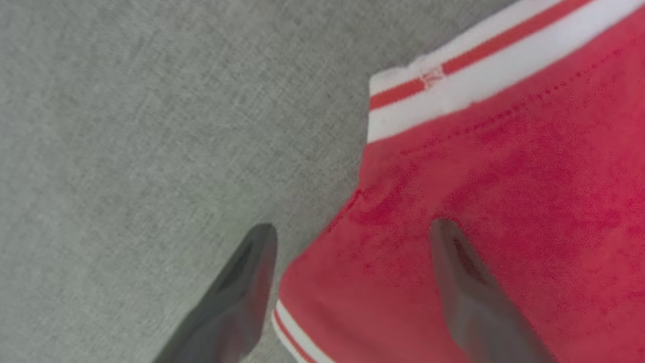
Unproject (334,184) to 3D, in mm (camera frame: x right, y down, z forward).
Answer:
(4, 1, 126)

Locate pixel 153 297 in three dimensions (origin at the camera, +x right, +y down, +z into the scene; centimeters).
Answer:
(-6.7, 4.6, 16.0)

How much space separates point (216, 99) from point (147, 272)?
0.246 feet

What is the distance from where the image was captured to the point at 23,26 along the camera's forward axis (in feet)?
0.477

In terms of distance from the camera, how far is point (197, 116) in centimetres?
13.3

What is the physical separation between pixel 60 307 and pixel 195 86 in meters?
0.122

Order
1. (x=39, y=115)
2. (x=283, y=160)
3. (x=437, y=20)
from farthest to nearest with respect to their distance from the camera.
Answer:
(x=39, y=115)
(x=283, y=160)
(x=437, y=20)

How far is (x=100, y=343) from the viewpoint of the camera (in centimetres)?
17.7

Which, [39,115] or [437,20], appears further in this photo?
[39,115]

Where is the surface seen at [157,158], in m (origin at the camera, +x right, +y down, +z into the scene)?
(-0.056, -0.008, 0.142)

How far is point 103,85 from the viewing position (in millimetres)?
141

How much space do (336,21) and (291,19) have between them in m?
0.013

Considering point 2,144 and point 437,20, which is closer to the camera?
point 437,20

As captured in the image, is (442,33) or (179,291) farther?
(179,291)

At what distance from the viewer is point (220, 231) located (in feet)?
0.469

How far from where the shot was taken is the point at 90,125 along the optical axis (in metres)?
0.147

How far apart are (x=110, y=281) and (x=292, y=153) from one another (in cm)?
9.7

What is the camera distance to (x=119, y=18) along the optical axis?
133 mm

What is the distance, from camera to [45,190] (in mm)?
161

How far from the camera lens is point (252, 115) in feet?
0.419

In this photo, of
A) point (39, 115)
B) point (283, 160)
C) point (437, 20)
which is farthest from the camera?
point (39, 115)

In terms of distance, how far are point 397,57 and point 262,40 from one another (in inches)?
1.59
